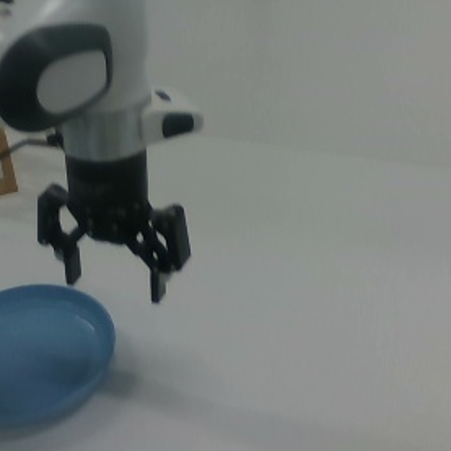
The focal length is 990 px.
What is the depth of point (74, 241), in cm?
94.4
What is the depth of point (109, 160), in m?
0.884
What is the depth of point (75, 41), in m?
0.758
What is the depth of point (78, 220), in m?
0.936
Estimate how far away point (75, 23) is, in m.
0.768
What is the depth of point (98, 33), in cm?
77.9
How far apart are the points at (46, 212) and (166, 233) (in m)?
0.124
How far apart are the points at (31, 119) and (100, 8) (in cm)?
10.6
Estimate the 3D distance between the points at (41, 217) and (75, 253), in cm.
5.5
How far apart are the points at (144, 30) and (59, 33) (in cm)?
10.0
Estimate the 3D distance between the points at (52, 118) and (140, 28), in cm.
11.6
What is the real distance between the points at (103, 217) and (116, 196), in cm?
4.9
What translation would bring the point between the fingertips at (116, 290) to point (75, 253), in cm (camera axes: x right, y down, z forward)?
-4.0, -3.7, 0.3
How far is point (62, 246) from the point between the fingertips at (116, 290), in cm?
7.0
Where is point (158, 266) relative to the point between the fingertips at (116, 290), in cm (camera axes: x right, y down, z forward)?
3.9, -2.9, -5.4
